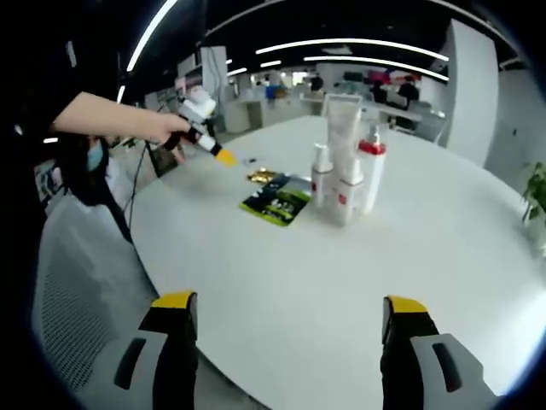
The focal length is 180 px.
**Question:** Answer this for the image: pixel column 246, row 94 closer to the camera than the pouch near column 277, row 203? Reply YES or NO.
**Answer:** NO

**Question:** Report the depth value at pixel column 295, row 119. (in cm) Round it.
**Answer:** Somewhere near 99 cm.

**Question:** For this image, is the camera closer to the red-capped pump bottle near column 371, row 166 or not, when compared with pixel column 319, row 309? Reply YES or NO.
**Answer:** NO

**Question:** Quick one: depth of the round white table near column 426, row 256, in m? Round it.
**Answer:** About 0.21 m.

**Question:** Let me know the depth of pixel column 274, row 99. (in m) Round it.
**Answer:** Estimated at 2.48 m.

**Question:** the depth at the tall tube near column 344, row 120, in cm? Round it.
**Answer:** Somewhere near 23 cm.

